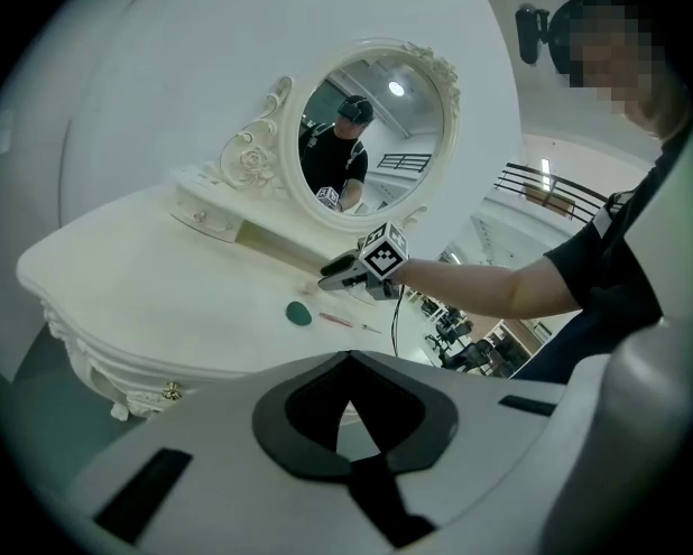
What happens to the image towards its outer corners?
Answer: It darkens to black
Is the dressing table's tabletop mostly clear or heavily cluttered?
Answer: Mostly clear
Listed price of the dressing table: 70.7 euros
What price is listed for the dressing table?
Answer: The dressing table is listed at 70.7 euros.
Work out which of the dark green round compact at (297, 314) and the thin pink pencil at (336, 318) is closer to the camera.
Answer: Going with the dark green round compact.
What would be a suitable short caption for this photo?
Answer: Reaching across an ornate white vanity
